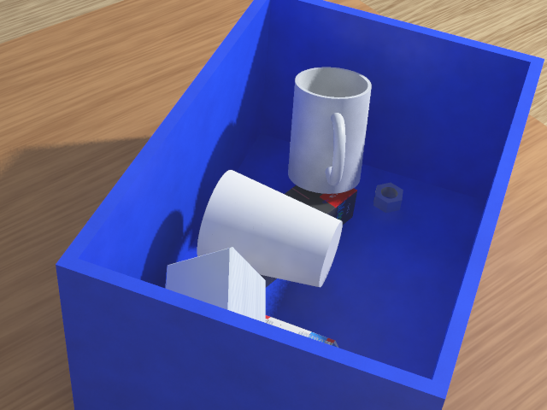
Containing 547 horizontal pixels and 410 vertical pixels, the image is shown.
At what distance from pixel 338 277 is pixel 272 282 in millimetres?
60

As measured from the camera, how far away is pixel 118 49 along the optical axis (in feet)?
3.528

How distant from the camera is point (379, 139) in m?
0.934

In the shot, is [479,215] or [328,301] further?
[479,215]

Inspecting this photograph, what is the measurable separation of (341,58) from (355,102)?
0.087 metres

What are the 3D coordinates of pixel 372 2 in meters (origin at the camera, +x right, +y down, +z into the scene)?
(0.242, -0.496, 2.337)

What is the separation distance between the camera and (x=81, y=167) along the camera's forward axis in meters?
0.932

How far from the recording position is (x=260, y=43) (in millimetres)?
882

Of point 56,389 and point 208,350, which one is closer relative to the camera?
point 208,350

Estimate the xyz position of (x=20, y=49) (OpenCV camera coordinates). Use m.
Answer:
(-0.282, -0.173, 1.062)

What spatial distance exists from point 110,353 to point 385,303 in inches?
10.68

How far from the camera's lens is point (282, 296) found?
82.9 cm

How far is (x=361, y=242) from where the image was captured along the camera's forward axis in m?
0.883

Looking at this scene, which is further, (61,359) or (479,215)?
(479,215)

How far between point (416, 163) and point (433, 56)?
4.95 inches

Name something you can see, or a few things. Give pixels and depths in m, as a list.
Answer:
- mug (328, 129): 0.823 m

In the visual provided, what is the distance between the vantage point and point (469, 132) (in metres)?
0.890

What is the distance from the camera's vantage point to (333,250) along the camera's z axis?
2.547 feet
